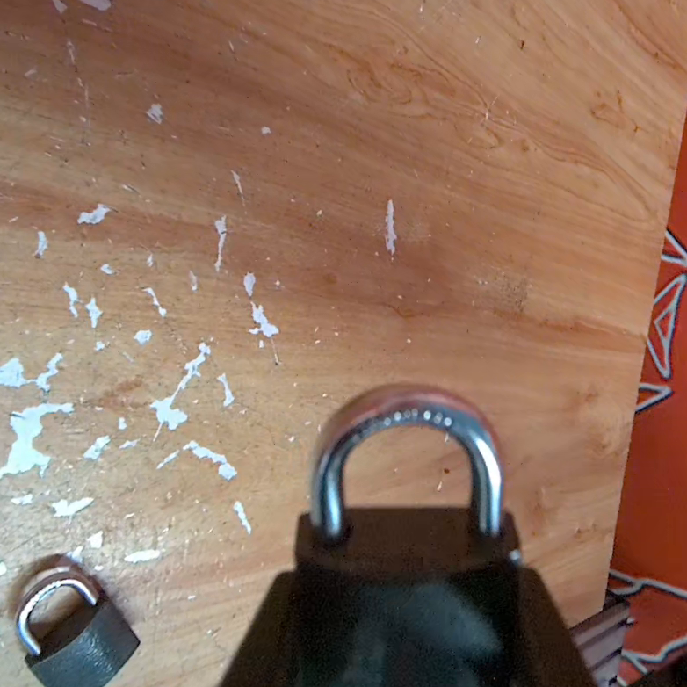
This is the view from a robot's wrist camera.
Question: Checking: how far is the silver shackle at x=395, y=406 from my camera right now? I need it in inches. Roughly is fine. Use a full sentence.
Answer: The camera is separated from the silver shackle at x=395, y=406 by 3 inches.

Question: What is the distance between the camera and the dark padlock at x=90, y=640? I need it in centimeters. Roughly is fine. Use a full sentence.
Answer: From where the picture was taken, the dark padlock at x=90, y=640 is about 23 centimeters away.

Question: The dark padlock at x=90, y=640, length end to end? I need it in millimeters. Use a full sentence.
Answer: In the real world, the longest dimension of the dark padlock at x=90, y=640 is about 48 millimeters.

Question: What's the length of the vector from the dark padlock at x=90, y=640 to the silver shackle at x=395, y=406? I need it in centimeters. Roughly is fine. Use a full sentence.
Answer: The direct distance between the dark padlock at x=90, y=640 and the silver shackle at x=395, y=406 works out to 23 centimeters.

